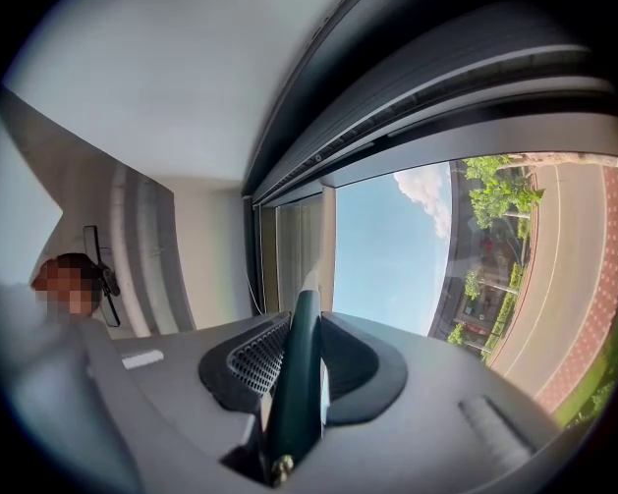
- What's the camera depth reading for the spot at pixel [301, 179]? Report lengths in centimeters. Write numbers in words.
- Seventeen centimetres
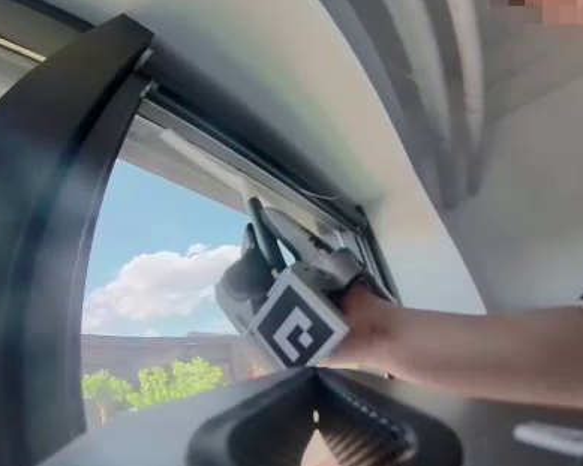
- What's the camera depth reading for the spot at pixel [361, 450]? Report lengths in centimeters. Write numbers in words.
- Six centimetres
